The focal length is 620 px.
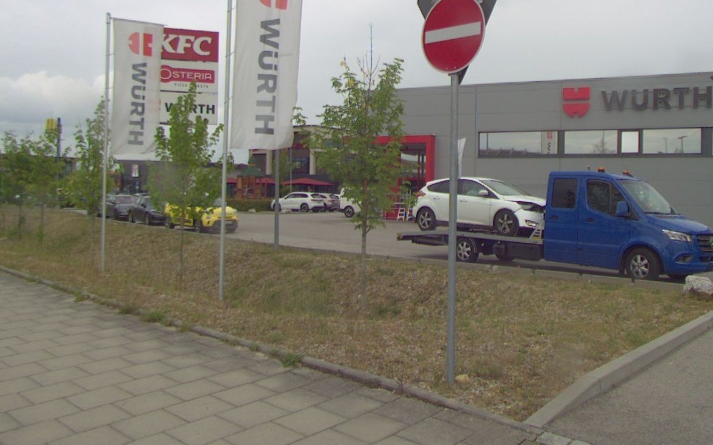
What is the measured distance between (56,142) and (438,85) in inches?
698

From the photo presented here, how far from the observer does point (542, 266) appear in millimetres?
14964

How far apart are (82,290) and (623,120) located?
24.3 metres

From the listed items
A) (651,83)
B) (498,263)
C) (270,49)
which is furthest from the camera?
(651,83)

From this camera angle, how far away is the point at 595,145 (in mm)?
27068

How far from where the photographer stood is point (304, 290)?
14802mm

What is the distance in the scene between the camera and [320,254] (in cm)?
1804

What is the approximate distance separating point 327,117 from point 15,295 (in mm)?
5226

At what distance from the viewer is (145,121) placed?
62.6 feet

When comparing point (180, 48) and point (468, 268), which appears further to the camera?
point (180, 48)

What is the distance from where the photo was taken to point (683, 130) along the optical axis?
2541 cm

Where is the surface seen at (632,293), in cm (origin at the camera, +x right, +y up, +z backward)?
(445, -109, -994)

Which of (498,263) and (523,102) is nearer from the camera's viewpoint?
(498,263)

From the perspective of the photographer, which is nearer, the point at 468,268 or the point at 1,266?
the point at 1,266

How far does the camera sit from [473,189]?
15756mm

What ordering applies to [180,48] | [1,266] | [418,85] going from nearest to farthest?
[1,266]
[418,85]
[180,48]

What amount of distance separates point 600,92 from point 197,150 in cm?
1851

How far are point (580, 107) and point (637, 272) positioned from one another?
54.0ft

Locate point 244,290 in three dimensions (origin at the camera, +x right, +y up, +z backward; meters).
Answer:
(-2.97, -1.72, -16.83)

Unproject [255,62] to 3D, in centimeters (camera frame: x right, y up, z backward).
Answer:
(-215, 330, -1320)

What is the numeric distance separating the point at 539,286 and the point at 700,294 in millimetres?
2743

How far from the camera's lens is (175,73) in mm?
69925

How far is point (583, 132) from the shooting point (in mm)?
27236
